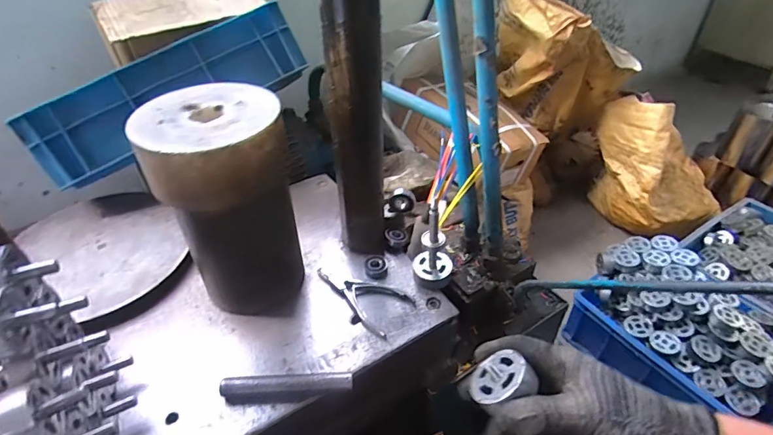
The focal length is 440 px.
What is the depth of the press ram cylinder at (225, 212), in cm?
51.7
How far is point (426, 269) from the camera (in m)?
0.584
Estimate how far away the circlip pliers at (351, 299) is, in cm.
57.3
